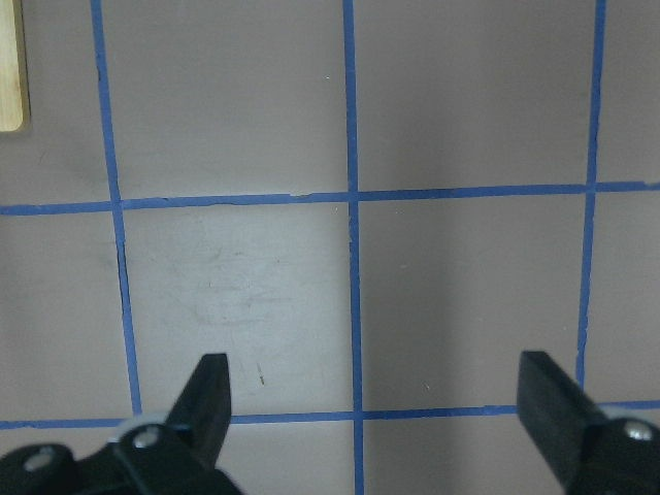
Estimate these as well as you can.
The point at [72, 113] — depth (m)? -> I'd estimate 0.482 metres.
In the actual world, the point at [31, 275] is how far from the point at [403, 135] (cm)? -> About 41.7 centimetres, straight-line.
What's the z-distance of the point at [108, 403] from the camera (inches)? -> 21.0 inches from the camera.
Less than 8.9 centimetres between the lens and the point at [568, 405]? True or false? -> False.
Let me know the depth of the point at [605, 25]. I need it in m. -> Roughly 0.469 metres from the viewpoint.
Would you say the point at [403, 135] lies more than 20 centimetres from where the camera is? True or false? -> True.
